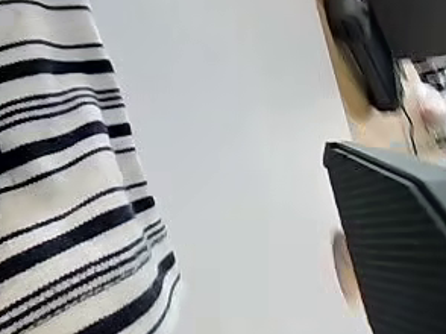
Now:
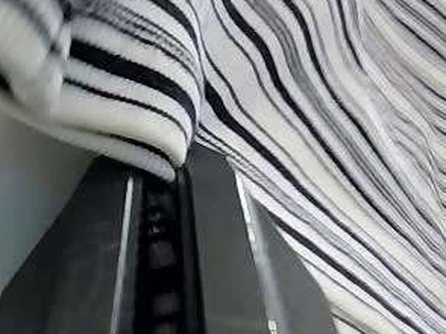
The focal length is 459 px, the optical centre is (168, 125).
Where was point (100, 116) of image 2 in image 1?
out of view
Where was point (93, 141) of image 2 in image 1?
out of view
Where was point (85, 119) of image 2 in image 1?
out of view
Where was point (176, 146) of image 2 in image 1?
out of view
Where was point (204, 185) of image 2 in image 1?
moved
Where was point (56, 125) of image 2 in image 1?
out of view
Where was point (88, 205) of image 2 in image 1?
out of view
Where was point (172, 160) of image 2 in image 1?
out of view
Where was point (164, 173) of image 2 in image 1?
out of view
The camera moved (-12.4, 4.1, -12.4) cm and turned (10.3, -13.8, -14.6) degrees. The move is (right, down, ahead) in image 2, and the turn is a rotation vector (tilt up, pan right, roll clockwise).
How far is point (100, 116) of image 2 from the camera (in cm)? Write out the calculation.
In image 1: out of view, so can't triangulate
Estimated depth ≈ 7.2 cm
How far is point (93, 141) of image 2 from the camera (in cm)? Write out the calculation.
In image 1: out of view, so can't triangulate
Estimated depth ≈ 7.3 cm
